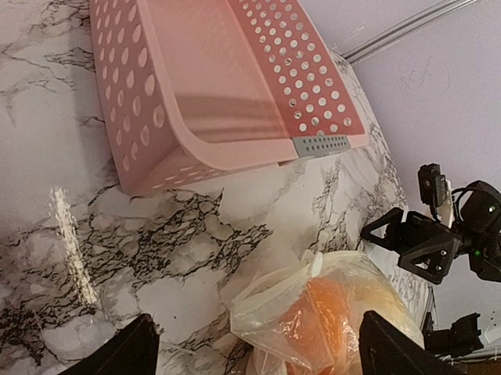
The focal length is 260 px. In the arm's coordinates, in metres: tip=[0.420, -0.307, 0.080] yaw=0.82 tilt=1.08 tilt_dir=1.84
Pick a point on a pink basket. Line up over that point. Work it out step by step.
Pink basket: at (216, 87)
Spot straight below the gripper: (173, 318)
Offset right in the picture ≈ 0.018 m
Offset up in the picture ≈ 0.190 m
Picture right, in the arm's axes = (cos(yaw), sin(yaw)) = (cos(0.82), sin(0.82)) = (0.682, 0.731)
Picture up, in the arm's axes = (-sin(yaw), cos(yaw)) = (-0.731, 0.682)
Move = offset right × picture right + offset up × picture up = 0.018 × (0.682, 0.731) + 0.190 × (-0.731, 0.682) = (-0.127, 0.143) m
Goal = tip + move = (0.420, -0.307) + (-0.127, 0.143) = (0.293, -0.164) m
Length of the move = √((-0.127)² + 0.143²) = 0.191 m
Lined up before the move (within 0.02 m)? 0.191 ≥ 0.02, so no
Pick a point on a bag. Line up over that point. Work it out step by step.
Bag: at (300, 314)
Spot straight below the gripper: (173, 318)
Offset right in the picture ≈ 0.051 m
Offset up in the picture ≈ 0.004 m
Picture right, in the arm's axes = (cos(yaw), sin(yaw)) = (cos(0.82), sin(0.82)) = (0.682, 0.731)
Picture up, in the arm's axes = (-sin(yaw), cos(yaw)) = (-0.731, 0.682)
Move = offset right × picture right + offset up × picture up = 0.051 × (0.682, 0.731) + 0.004 × (-0.731, 0.682) = (0.032, 0.040) m
Goal = tip + move = (0.420, -0.307) + (0.032, 0.040) = (0.452, -0.267) m
Length of the move = √(0.032² + 0.040²) = 0.051 m
Lined up before the move (within 0.02 m)? 0.051 ≥ 0.02, so no
